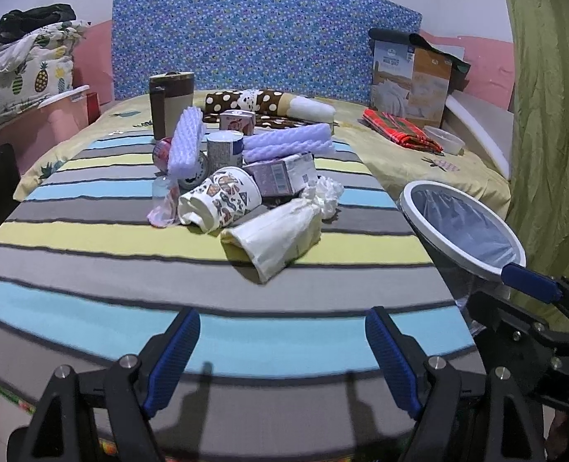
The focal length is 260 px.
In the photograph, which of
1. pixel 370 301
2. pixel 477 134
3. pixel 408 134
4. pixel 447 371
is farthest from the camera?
pixel 477 134

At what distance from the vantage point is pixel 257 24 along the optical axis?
1.094 m

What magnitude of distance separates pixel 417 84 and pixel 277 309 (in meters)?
1.360

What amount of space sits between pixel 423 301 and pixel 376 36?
1561 mm

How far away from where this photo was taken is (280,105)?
2.567ft

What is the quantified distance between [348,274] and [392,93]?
1.368 metres

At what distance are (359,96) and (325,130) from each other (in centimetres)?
145.7

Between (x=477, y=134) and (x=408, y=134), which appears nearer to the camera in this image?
(x=408, y=134)

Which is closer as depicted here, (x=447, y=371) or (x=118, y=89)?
(x=447, y=371)

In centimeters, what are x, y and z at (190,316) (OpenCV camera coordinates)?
(-4.0, 3.6, 10.0)

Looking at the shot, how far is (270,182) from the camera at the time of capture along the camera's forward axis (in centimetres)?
26.8

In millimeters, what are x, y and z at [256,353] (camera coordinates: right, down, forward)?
(-18, 78, 149)

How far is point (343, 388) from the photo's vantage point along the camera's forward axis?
0.440 ft

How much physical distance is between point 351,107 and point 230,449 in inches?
61.88

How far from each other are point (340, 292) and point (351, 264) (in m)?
0.037

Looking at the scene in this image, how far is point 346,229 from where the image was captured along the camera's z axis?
26.9 cm

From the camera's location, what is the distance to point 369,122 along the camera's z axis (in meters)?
1.033

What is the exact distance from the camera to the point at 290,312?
7.01 inches

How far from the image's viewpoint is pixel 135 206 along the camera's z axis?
260mm

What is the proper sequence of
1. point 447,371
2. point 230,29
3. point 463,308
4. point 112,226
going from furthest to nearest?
point 230,29
point 463,308
point 112,226
point 447,371

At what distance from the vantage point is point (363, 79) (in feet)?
4.496

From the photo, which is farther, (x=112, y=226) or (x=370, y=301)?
(x=112, y=226)

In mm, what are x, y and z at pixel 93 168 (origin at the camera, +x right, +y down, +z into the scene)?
(-319, -109, 331)
